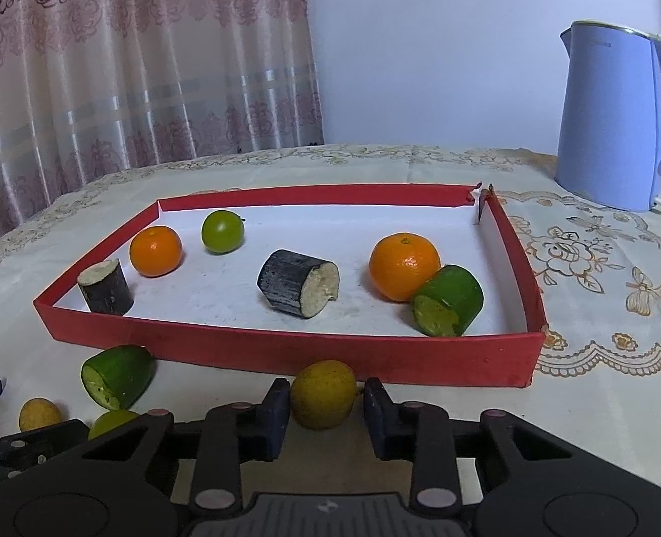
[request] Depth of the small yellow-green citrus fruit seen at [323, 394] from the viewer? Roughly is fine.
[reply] 13 cm
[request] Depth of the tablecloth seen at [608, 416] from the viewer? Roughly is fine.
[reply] 13 cm
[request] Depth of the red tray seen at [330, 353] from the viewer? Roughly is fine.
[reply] 16 cm
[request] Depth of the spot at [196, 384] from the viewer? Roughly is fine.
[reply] 18 cm
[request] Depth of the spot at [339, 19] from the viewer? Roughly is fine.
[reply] 105 cm
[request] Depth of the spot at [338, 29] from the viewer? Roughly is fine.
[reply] 108 cm
